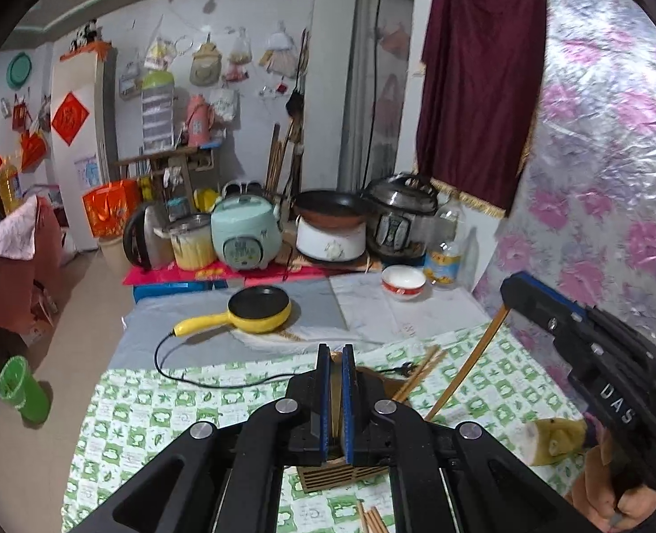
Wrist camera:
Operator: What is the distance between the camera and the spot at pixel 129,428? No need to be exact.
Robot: roughly 32 cm
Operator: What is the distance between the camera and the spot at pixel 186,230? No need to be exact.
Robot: roughly 74 cm
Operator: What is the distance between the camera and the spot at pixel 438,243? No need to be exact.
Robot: roughly 74 cm
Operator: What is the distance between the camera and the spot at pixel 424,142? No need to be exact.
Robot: roughly 89 cm
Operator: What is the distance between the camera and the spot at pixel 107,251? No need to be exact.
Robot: roughly 136 cm
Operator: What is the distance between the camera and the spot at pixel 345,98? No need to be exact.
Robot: roughly 184 cm
